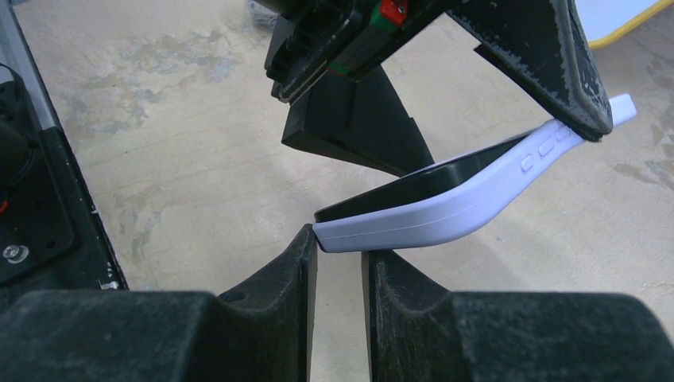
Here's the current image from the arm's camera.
The point at (x=436, y=29) is at a depth of fourteen inches.
From the camera's viewpoint, the farther of the point at (x=347, y=41) and the point at (x=515, y=260) is the point at (x=515, y=260).
Looking at the point at (x=563, y=133) and the point at (x=218, y=126), what sits nearer the lens is the point at (x=563, y=133).
